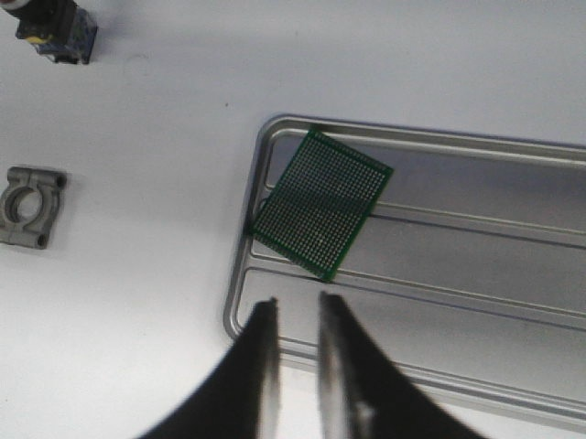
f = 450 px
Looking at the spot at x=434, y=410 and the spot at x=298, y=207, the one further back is the spot at x=298, y=207.
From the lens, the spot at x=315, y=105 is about 11.2 inches away.
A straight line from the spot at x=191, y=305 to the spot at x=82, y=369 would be 3.0 inches long.
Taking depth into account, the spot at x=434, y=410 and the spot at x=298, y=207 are 8.0 inches apart.
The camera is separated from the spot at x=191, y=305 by 10.6 inches.
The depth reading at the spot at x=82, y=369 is 10.6 inches.
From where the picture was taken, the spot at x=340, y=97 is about 11.1 inches away.
